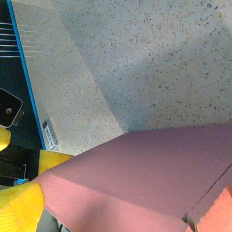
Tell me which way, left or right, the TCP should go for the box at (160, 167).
right

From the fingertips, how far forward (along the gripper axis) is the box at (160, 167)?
1.2 inches

